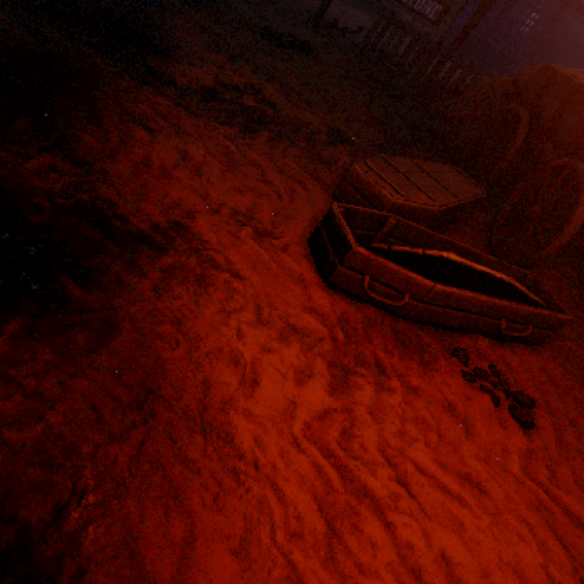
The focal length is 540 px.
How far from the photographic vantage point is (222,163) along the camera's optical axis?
4.08m

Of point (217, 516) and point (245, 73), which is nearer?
point (217, 516)

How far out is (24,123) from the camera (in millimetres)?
3022

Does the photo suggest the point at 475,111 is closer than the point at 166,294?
No

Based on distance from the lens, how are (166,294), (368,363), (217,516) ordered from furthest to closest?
(368,363) → (166,294) → (217,516)

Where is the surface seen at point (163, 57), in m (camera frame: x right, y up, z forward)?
(-1.28, 2.34, 4.99)

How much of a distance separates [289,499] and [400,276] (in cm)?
172

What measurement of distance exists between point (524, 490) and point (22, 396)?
2.56 metres

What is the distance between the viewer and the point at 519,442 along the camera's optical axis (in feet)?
11.2

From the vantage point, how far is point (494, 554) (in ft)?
8.80

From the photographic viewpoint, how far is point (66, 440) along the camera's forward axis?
187 centimetres

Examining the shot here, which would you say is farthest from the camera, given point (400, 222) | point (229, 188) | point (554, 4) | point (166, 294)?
point (554, 4)

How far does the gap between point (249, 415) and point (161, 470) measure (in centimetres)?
52

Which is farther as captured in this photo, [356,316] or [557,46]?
[557,46]

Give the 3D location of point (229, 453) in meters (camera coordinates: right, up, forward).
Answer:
(-0.27, -0.64, 2.25)

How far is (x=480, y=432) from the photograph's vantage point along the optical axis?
333cm

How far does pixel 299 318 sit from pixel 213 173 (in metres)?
1.37

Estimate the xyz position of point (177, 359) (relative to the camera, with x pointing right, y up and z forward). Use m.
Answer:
(-0.53, -0.30, 2.41)

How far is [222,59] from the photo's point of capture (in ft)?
18.0

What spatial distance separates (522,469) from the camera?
3.29 m

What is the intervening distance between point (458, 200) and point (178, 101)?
2.69 m

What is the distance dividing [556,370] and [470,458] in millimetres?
1712

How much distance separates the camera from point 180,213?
3.29 meters
